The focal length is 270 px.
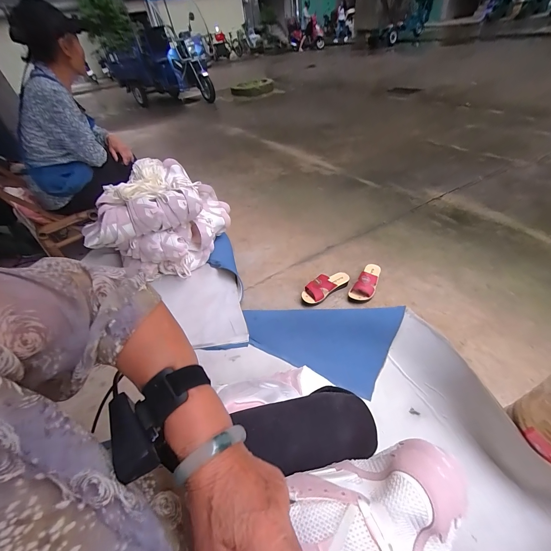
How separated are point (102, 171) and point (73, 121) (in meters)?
0.198

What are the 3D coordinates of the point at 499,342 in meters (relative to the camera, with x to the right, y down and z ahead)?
(0.736, 0.221, 0.874)

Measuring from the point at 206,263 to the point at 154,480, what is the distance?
980 millimetres

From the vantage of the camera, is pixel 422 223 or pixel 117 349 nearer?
pixel 117 349

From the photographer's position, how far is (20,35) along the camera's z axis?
90.7cm

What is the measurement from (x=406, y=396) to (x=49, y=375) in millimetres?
823

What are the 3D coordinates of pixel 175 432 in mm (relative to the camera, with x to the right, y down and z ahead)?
(-83, 129, 219)

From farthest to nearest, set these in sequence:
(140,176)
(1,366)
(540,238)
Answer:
(540,238) > (140,176) > (1,366)

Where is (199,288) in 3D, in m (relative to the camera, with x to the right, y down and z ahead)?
(-0.322, 0.057, 1.124)

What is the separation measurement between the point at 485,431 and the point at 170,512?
759mm

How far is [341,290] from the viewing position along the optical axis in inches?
42.81

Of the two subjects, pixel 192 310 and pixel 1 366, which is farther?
pixel 192 310

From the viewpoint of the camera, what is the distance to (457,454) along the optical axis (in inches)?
27.31

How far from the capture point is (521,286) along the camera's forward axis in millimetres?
1085

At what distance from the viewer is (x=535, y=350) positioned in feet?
2.771

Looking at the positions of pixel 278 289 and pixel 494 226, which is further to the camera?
pixel 494 226

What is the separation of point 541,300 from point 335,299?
2.584ft

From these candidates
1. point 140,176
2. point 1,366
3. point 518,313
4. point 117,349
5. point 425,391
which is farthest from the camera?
point 140,176

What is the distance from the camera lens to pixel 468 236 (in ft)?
4.361

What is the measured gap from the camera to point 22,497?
144mm

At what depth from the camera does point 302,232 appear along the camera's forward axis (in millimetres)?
1455

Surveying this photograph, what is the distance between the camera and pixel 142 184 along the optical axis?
3.352ft

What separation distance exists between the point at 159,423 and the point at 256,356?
0.681 meters
